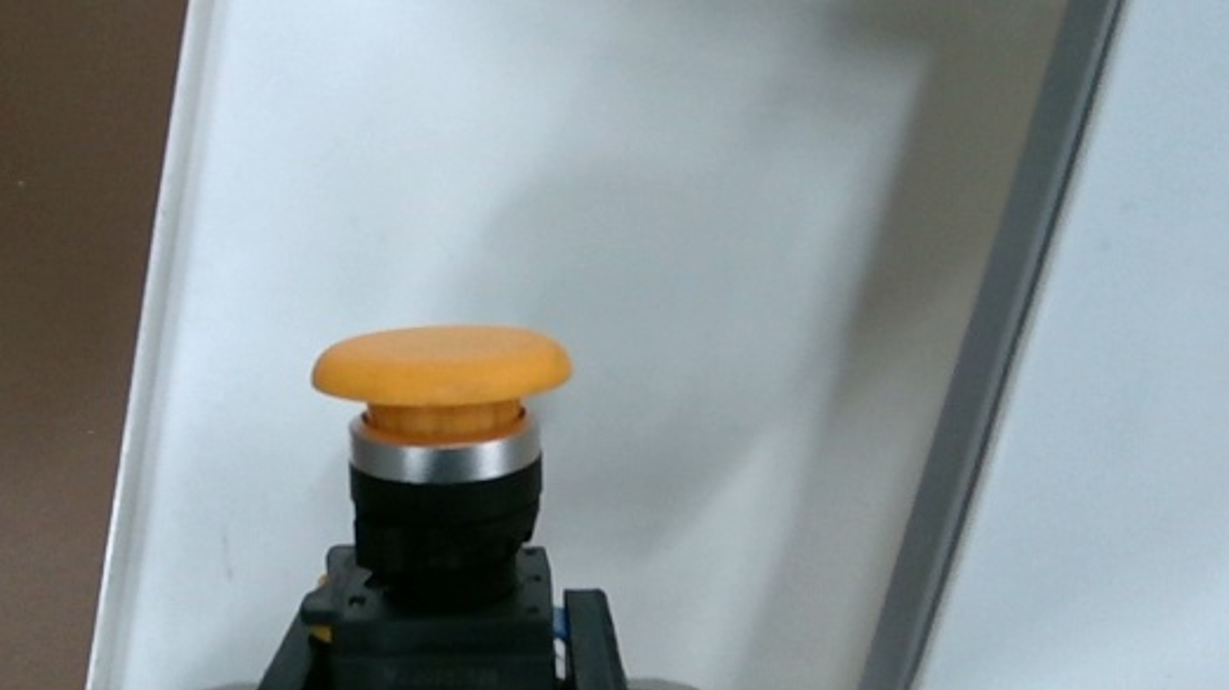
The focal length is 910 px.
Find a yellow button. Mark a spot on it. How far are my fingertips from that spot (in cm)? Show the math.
Where the fingertips would meet: at (453, 637), depth ~ 16.4 cm
Yellow button: at (439, 382), depth ~ 13.0 cm
Forward = object depth - fingertip depth = 13.0 - 16.4 = -3.4 cm
Right of the fingertips ~ 0.0 cm
Down from the fingertips ~ -4.9 cm
Total distance = sqrt(forward**2 + right**2 + down**2) = sqrt((-3.4)**2 + 0.0**2 + (-4.9)**2) = 6.0 cm
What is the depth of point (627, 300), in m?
0.197
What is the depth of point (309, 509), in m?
0.204
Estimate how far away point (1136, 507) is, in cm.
12.9
